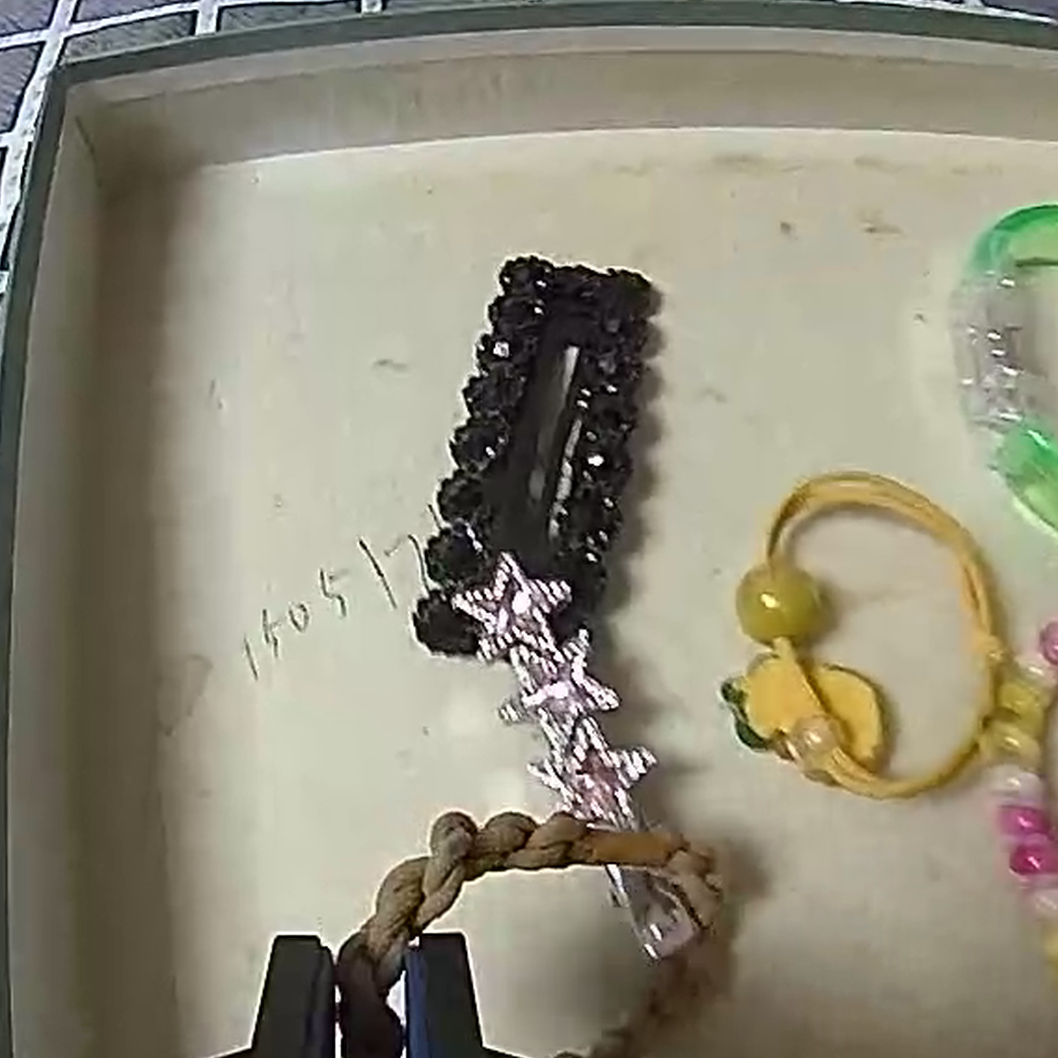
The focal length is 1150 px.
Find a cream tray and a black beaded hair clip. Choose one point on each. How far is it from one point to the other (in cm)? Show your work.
Cream tray: at (265, 239), depth ≈ 21.6 cm
Black beaded hair clip: at (554, 397), depth ≈ 19.0 cm
Gap across the image ≈ 6.5 cm
Depth gap = 21.6 - 19.0 = 2.6 cm
Distance = √(gap across the image² + depth gap²) = √(6.5² + 2.6²) = 7.0 cm
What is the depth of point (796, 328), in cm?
20.1
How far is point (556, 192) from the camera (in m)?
0.215
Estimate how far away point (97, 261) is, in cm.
21.1
